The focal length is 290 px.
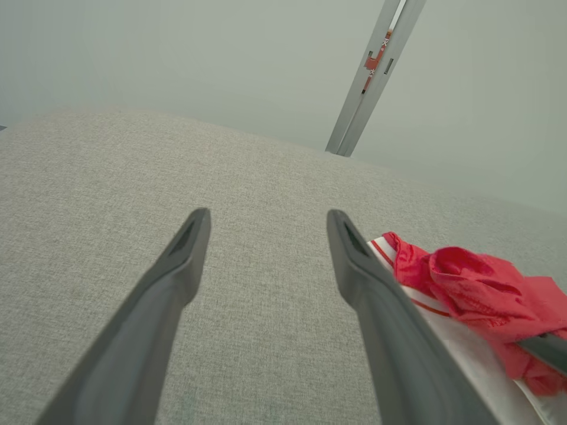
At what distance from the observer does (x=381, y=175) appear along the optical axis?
0.46 meters

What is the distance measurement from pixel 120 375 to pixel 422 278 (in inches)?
9.50

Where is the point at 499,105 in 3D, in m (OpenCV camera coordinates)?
(0.532, -0.264, 0.722)

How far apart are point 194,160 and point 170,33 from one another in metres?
0.46

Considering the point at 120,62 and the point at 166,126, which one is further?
the point at 120,62

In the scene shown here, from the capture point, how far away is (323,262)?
267 mm

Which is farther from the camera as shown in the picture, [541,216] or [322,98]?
[322,98]

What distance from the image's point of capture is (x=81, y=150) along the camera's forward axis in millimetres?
299

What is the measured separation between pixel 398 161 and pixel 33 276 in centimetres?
82.5

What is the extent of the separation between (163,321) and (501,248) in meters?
0.43

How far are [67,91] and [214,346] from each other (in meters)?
0.82

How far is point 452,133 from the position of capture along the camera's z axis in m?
0.77

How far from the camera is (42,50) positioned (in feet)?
2.03

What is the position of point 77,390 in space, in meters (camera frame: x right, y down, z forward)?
(-0.037, 0.033, 0.049)

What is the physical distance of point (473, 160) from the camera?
2.670 ft

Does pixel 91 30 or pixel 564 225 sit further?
pixel 91 30

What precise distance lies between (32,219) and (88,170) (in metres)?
0.08

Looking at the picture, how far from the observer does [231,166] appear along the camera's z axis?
0.35m

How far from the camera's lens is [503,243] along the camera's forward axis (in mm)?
387

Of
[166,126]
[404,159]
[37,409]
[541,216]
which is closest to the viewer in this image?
[37,409]

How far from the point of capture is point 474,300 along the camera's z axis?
0.21m

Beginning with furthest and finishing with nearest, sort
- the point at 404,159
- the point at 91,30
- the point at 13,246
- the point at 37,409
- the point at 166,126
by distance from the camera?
the point at 404,159, the point at 91,30, the point at 166,126, the point at 13,246, the point at 37,409

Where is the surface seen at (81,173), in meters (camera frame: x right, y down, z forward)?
(-0.203, -0.039, 0.270)
